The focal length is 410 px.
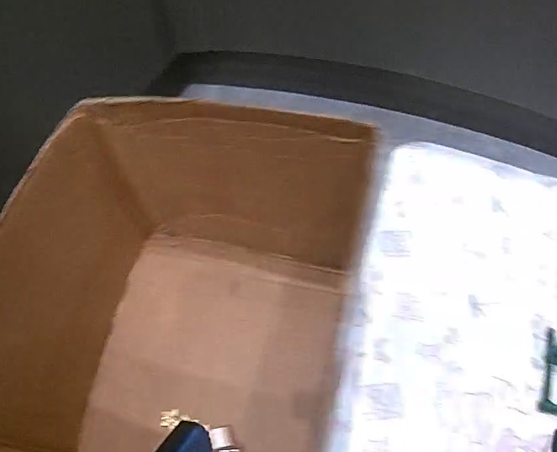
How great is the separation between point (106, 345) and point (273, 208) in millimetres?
241

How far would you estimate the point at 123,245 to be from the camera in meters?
0.440

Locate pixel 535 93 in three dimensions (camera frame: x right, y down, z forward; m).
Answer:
(0.306, -0.185, 0.421)

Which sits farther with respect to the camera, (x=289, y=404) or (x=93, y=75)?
(x=93, y=75)

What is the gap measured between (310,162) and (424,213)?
22.3 cm

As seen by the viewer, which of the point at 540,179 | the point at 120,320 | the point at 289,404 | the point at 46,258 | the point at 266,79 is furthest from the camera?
the point at 266,79

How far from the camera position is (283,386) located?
368 mm

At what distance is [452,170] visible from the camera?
51.5 centimetres

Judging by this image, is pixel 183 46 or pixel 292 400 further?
pixel 183 46

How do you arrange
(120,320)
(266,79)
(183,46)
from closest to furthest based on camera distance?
1. (120,320)
2. (183,46)
3. (266,79)

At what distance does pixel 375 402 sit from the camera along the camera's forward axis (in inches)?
14.17

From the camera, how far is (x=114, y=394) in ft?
1.266

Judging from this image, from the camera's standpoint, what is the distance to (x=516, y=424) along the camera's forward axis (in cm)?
32.0

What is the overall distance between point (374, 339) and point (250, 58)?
457mm

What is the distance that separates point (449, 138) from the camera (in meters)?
0.551

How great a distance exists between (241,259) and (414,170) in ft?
0.841

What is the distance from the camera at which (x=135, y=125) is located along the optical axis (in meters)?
0.345

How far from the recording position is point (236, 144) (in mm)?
332

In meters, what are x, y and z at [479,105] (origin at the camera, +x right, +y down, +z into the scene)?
(0.273, -0.185, 0.516)

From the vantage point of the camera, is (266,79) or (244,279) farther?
(266,79)

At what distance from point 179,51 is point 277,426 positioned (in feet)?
1.773

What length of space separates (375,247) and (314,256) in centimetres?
8.0

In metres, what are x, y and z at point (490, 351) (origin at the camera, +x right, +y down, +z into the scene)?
(0.221, 0.129, 0.369)
